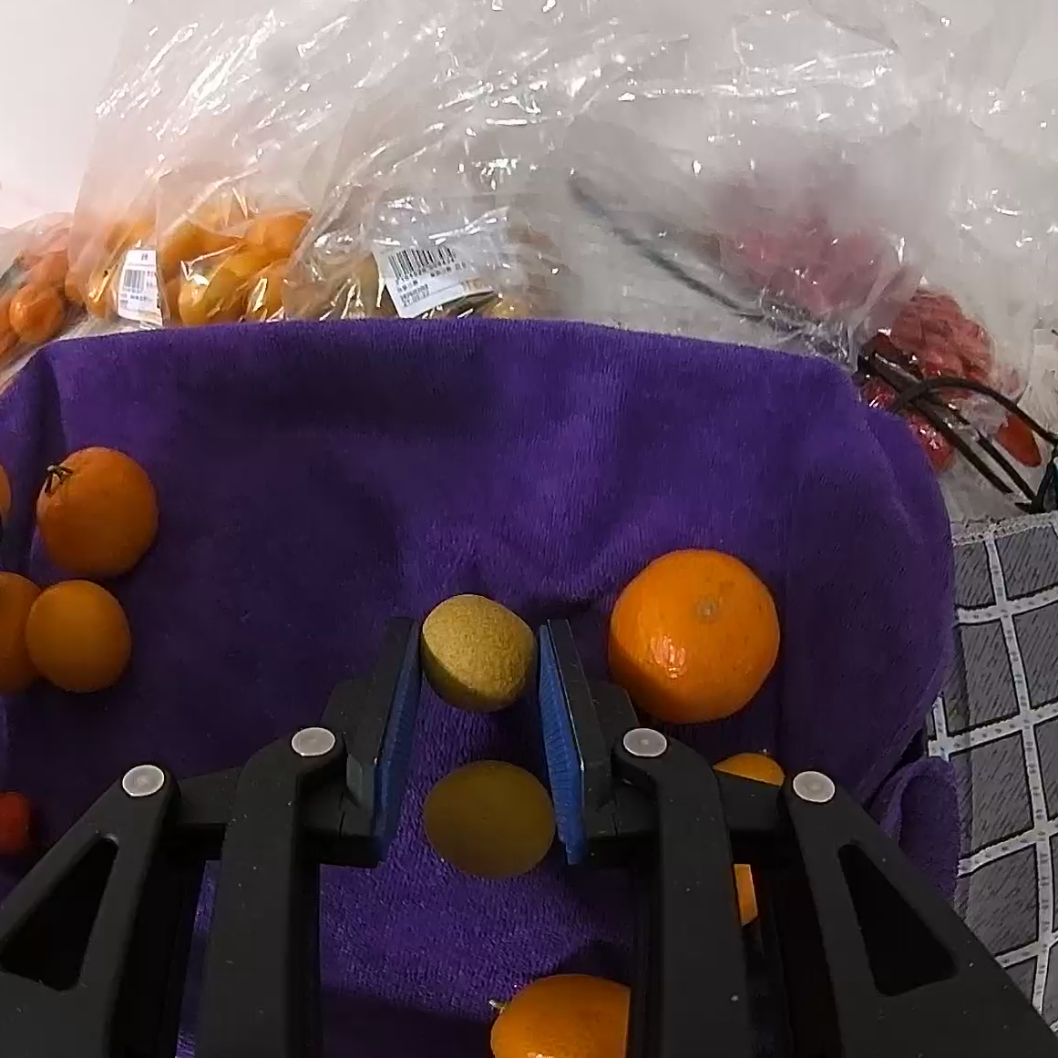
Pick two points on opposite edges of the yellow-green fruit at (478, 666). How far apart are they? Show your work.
Actual size ≈ 2.4 cm
Edges: (478, 596), (478, 711)
Size in pixels = 711 - 596 = 115 px
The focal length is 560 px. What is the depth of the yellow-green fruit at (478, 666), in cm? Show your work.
Depth = focal length * actual size / size in pixels = 560 * 2.4 / 115 = 11.7 cm
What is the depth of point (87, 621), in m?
0.13
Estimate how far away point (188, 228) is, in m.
0.22
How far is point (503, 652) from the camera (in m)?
0.11
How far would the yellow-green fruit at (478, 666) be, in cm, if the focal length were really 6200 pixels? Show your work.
Depth = focal length * actual size / size in pixels = 6200 * 2.4 / 115 = 129.4 cm
